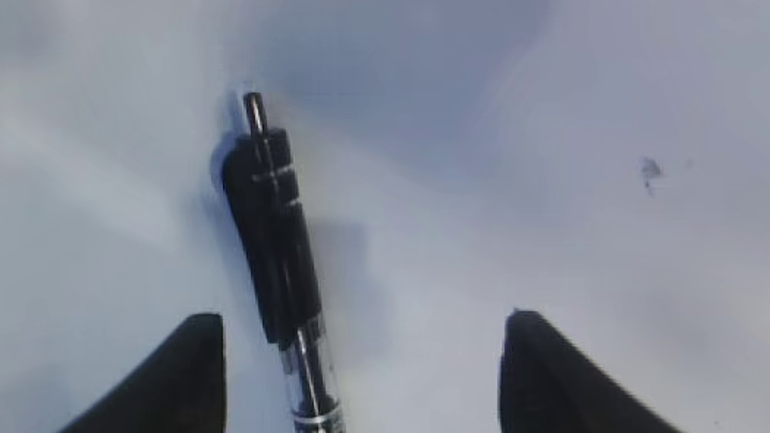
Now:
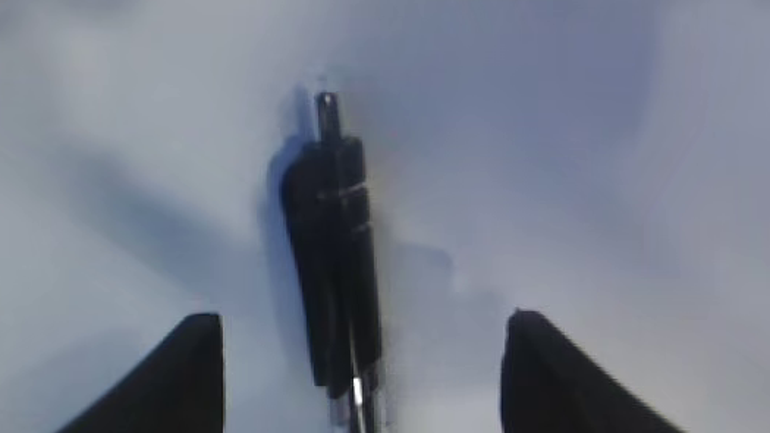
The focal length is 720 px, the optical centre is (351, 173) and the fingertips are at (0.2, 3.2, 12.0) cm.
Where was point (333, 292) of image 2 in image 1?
[273, 259]
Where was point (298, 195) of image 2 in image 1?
[236, 180]
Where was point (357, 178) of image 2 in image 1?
[284, 161]
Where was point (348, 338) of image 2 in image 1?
[289, 298]
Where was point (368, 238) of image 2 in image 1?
[299, 211]
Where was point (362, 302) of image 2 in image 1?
[299, 266]
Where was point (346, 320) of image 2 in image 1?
[286, 283]
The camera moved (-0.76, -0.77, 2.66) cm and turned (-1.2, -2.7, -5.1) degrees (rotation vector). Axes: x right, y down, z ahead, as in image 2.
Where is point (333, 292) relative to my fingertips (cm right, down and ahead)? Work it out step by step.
Same point in image 1: (273, 259)
Lens distortion: small
Without the rotation = (273, 259) rotated by (1.2, 2.7, 5.1) degrees = (301, 238)
Disparity in y = 238 − 292 = -54 px
Pixels from centre = 238 − 173 = 65 px
Depth = (focal length × move down − pixels from centre × move ahead) / disparity = (720 × (-0.77) − 65 × 2.66) / (-54) = (-554.4 − 172.9) / (-54) = -727.3 / (-54) = 13.5 cm
Right of the camera = (x − centre x) × depth / focal length = (333 − 351) × 13.5 / 720 = -0.3 cm
Down from the camera = (y − centre y) × depth / focal length = (292 − 173) × 13.5 / 720 = 2.2 cm
Offset = (right, down, depth) − fingertips = (-0.3, 2.2, 13.5) − (0.2, 3.2, 12.0) = (-0.5, -1.0, 1.5) cm
Would the fingertips close on that exact spot? no
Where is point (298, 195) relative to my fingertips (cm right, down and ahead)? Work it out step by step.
Same point in image 1: (236, 180)
Lens distortion: small
Without the rotation = (236, 180) rotated by (1.2, 2.7, 5.1) degrees = (271, 156)
Disparity in y = 156 − 195 = -39 px
Pixels from centre = 156 − 173 = -17 px
Depth = (focal length × move down − pixels from centre × move ahead) / disparity = (720 × (-0.77) − (-17) × 2.66) / (-39) = (-554.4 − (-45.22)) / (-39) = -509.18 / (-39) = 13.1 cm
Right of the camera = (x − centre x) × depth / focal length = (298 − 351) × 13.1 / 720 = -1.0 cm
Down from the camera = (y − centre y) × depth / focal length = (195 − 173) × 13.1 / 720 = 0.4 cm
Offset = (right, down, depth) − fingertips = (-1.0, 0.4, 13.1) − (0.2, 3.2, 12.0) = (-1.2, -2.8, 1.1) cm
Would the fingertips close on that exact spot? no
